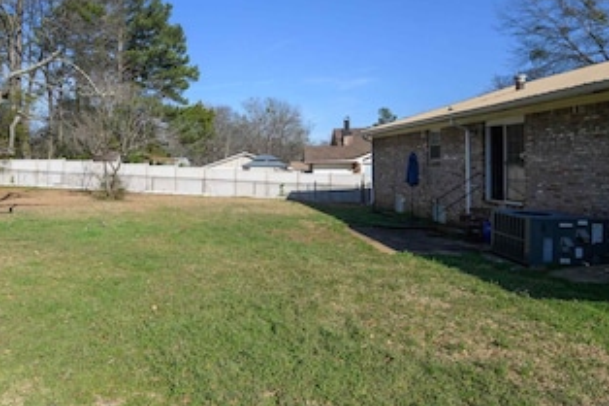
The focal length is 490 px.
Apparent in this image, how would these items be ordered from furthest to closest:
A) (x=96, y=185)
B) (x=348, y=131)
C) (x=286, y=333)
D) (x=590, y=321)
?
1. (x=348, y=131)
2. (x=96, y=185)
3. (x=590, y=321)
4. (x=286, y=333)

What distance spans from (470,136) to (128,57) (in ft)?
66.3

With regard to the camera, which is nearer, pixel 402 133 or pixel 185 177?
pixel 402 133

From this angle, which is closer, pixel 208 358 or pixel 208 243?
pixel 208 358

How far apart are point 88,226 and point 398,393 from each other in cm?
855

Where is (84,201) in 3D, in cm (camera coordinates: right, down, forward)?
(-811, -3, 1674)

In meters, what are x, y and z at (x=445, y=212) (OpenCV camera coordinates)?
(3.13, 0.15, 13.20)

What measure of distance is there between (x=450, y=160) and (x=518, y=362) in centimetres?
917

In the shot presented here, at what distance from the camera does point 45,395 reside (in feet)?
9.81

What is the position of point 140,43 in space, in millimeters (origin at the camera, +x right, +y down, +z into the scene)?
(-9791, -9488, 27117)

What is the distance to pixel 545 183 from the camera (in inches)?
394

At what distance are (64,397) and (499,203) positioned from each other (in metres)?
10.1

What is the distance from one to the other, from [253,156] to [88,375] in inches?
1421

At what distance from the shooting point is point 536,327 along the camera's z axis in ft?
17.2

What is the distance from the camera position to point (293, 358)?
13.1ft

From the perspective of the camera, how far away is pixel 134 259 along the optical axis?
23.3ft

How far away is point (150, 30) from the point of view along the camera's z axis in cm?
2701

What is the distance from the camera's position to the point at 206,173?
23.0 metres

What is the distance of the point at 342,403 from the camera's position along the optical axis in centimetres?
338

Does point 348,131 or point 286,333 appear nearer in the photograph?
point 286,333

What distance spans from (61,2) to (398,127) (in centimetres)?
1931

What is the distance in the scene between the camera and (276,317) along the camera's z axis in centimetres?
494

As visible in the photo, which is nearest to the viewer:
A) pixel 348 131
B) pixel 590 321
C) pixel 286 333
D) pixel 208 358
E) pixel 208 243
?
pixel 208 358
